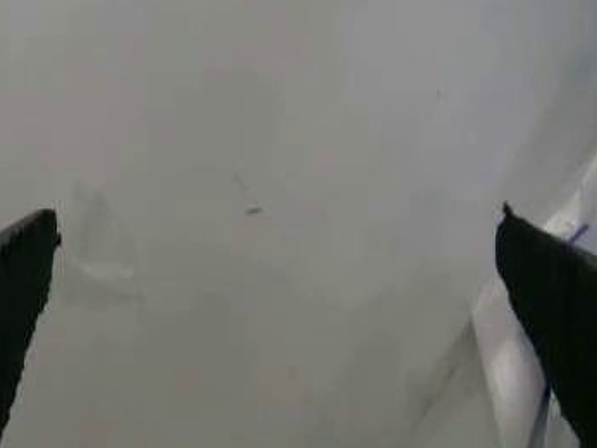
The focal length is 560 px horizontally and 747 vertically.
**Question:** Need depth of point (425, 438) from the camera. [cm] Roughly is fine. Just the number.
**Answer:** 46

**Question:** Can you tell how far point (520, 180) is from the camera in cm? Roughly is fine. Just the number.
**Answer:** 46

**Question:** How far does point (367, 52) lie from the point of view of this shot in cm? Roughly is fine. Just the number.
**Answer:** 43

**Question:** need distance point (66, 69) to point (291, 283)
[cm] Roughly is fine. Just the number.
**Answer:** 21

